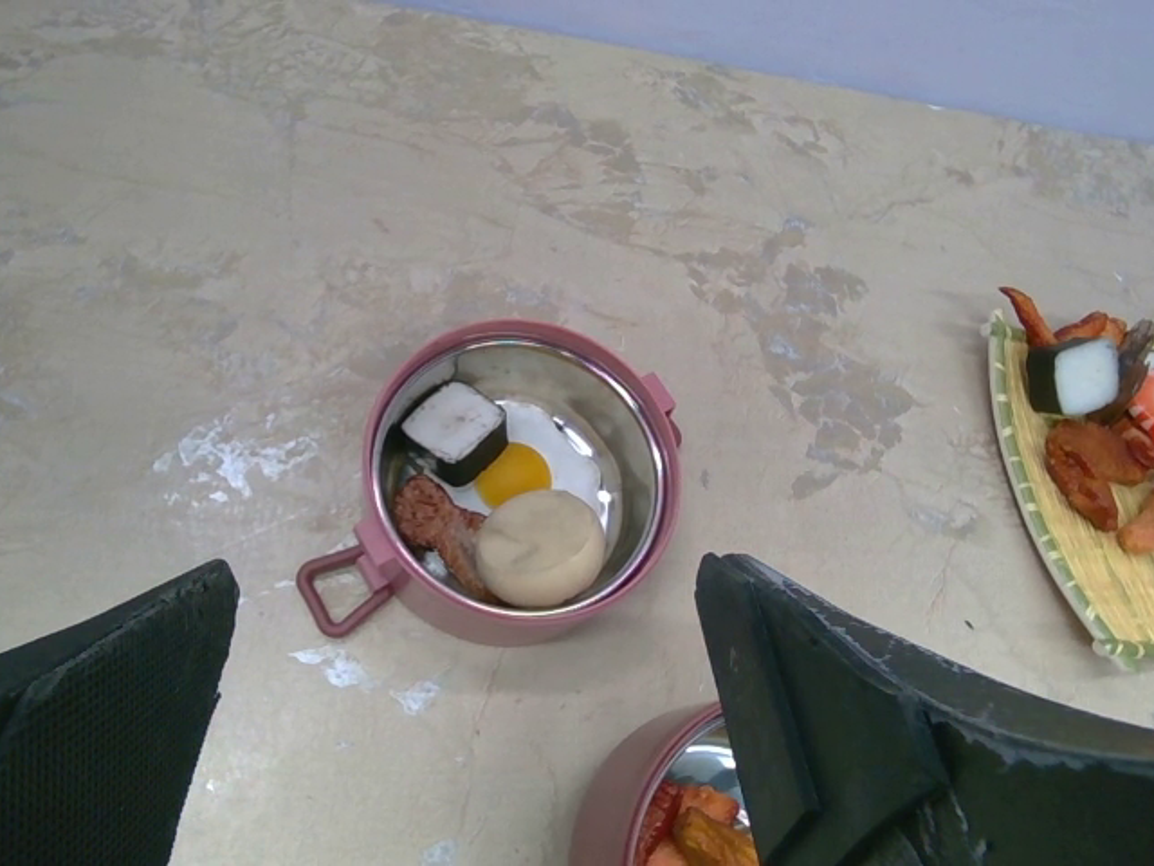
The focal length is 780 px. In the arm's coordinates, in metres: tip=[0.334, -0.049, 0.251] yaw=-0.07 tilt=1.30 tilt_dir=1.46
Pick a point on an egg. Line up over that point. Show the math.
Egg: at (540, 464)
Going straight down, the gripper lands at: (414, 713)
Error right in the picture ~ 0.056 m
Error up in the picture ~ 0.122 m
Picture right, in the arm's axes = (cos(yaw), sin(yaw)) = (cos(-0.07), sin(-0.07)) = (0.998, -0.070)
Picture up, in the arm's axes = (-sin(yaw), cos(yaw)) = (0.070, 0.998)
Move = error right * picture right + error up * picture up = 0.056 * (0.998, -0.070) + 0.122 * (0.070, 0.998) = (0.064, 0.118) m
Goal = tip + move = (0.334, -0.049) + (0.064, 0.118) = (0.398, 0.069) m
Distance to move = sqrt(0.064**2 + 0.118**2) = 0.134 m
Lined up before moving (within 0.02 m)? 0.134 >= 0.02, so no
